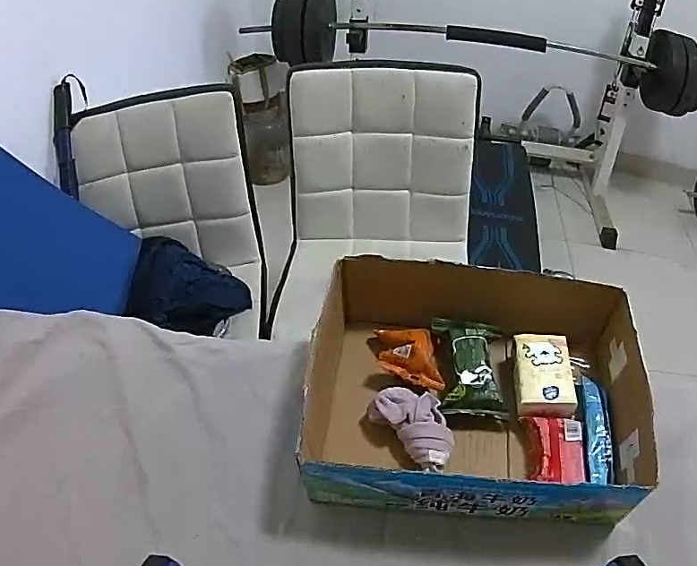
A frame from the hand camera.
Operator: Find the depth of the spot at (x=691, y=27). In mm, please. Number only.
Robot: 1763
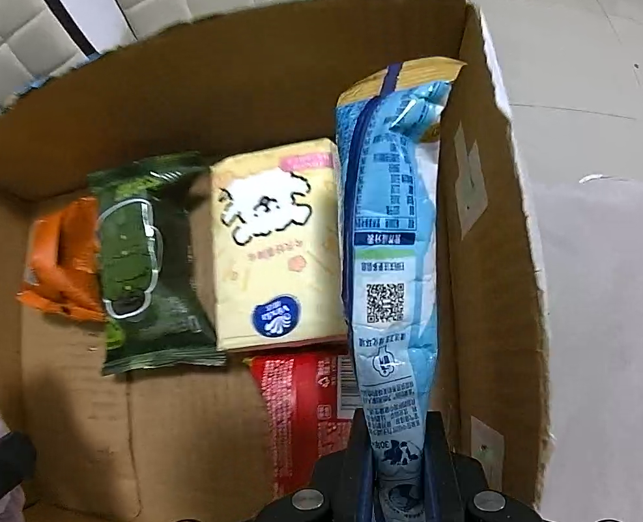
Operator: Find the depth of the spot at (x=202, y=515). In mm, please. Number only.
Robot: 201
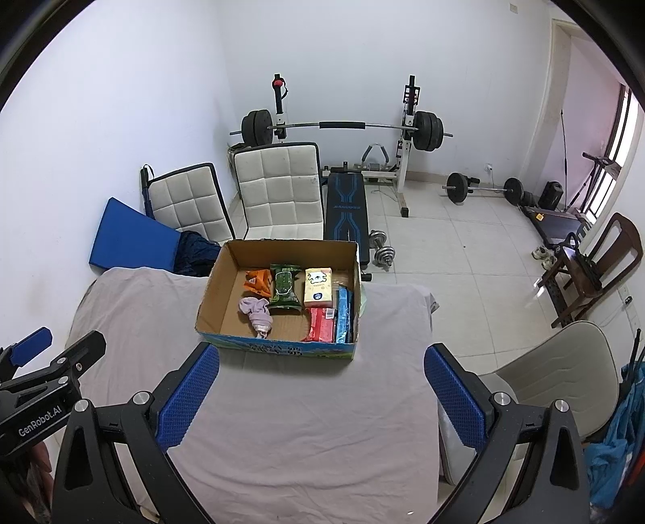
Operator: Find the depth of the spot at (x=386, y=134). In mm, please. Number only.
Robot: 1838
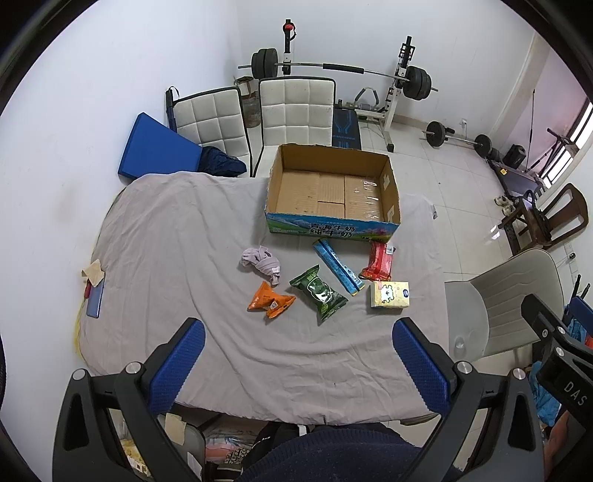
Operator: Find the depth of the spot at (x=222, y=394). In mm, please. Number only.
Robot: 368
